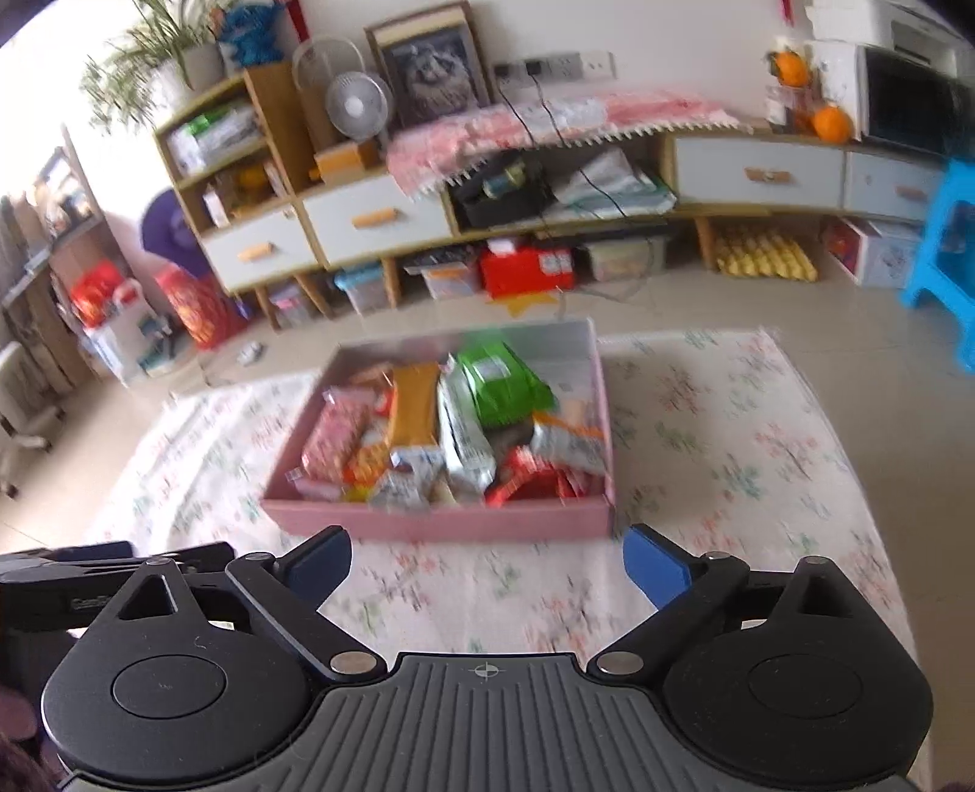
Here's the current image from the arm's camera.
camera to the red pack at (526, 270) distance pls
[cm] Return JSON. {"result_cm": 107.8}
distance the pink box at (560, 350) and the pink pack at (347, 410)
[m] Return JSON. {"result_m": 0.193}
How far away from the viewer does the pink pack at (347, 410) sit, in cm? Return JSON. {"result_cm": 35.2}
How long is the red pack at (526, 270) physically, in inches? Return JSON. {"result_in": 8.8}
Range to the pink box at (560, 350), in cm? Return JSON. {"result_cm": 40.3}
